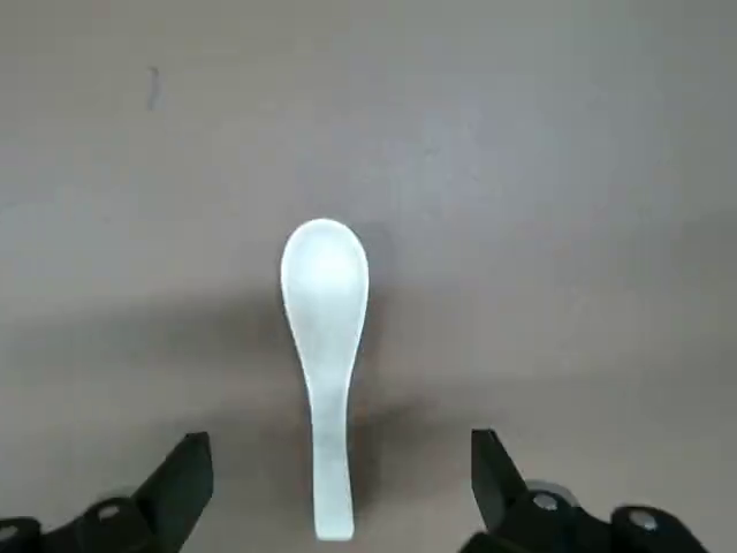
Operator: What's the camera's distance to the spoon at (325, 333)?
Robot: 187 mm.
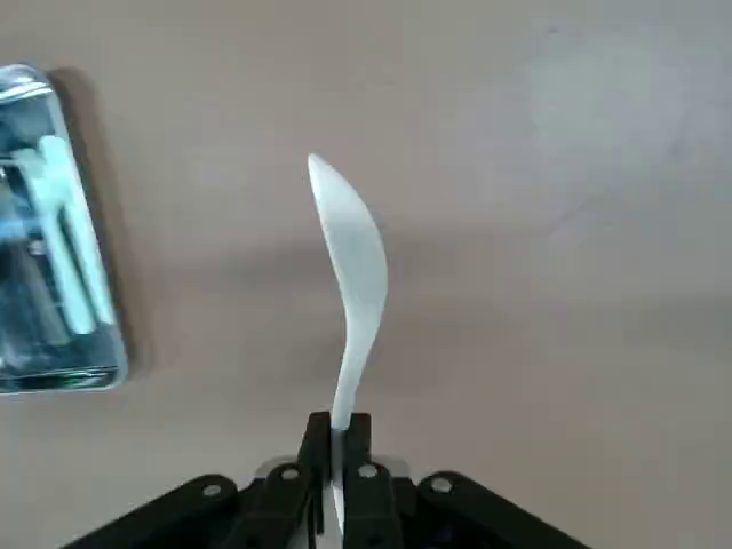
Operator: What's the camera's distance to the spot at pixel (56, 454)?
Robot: 436 mm.
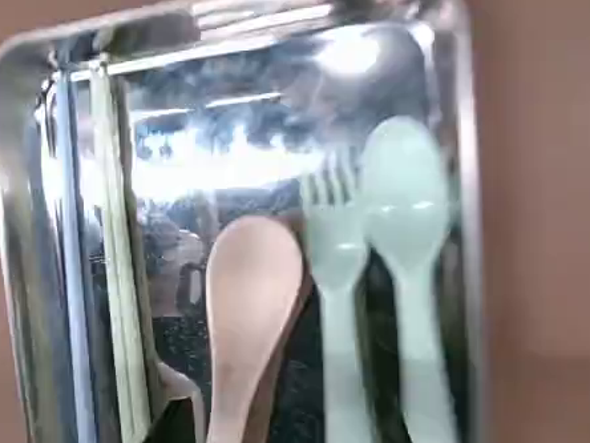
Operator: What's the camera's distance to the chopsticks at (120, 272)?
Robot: 240 mm.
